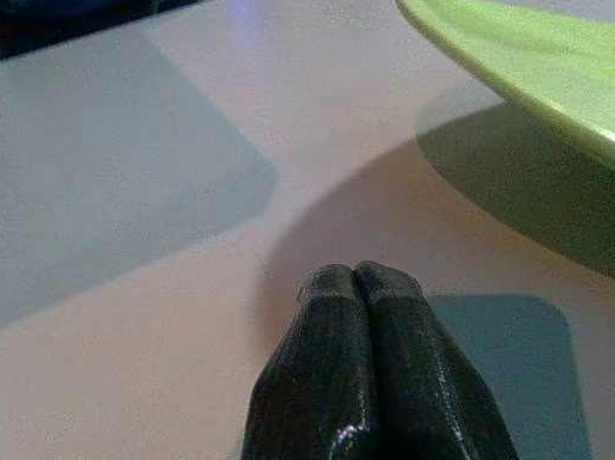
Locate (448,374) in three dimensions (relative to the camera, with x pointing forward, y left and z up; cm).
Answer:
(6.4, -1.9, -2.0)

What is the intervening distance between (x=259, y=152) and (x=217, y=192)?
3.8cm

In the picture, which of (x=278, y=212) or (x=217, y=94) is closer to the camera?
(x=278, y=212)

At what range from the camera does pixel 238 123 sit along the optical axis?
29.1cm

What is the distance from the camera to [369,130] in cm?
25.7

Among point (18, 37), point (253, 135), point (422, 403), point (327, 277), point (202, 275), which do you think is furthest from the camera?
point (18, 37)

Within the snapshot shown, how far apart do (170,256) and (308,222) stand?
0.197 ft

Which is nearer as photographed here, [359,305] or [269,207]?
[359,305]

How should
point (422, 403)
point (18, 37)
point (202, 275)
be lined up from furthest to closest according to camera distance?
point (18, 37)
point (202, 275)
point (422, 403)

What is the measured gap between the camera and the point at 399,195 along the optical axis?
8.34 inches

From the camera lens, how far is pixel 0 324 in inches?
7.56

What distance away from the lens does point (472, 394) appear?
63 mm

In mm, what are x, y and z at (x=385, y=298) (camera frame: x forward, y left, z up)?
(78, -13, -11)

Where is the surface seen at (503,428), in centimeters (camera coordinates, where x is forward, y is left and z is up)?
(6.2, -2.6, -2.6)

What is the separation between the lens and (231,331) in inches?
6.61

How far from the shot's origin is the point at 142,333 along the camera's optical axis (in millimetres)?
174

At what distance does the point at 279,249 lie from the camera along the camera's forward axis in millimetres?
197

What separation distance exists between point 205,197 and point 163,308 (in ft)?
0.23

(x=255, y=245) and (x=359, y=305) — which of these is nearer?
(x=359, y=305)

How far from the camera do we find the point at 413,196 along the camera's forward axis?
209 mm

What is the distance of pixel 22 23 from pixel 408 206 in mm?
562

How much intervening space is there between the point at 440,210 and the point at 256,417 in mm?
152

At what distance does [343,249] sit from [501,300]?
0.06m
